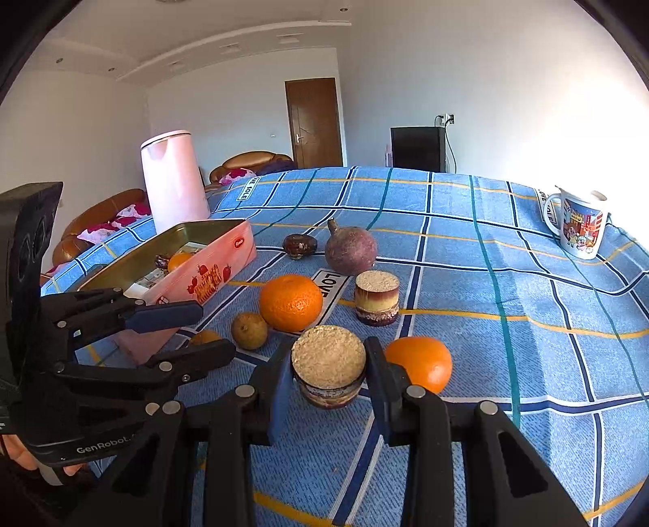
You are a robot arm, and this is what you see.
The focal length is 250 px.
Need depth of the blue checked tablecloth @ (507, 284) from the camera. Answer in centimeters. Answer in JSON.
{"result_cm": 19}

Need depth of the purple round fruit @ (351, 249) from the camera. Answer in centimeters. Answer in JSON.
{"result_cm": 22}

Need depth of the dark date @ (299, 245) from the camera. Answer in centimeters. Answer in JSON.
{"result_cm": 27}

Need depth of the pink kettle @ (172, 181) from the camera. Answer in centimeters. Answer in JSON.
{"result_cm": 41}

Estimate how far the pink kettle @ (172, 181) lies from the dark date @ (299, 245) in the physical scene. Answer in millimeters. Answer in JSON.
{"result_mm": 354}

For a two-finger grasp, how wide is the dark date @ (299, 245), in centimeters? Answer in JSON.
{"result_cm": 4}

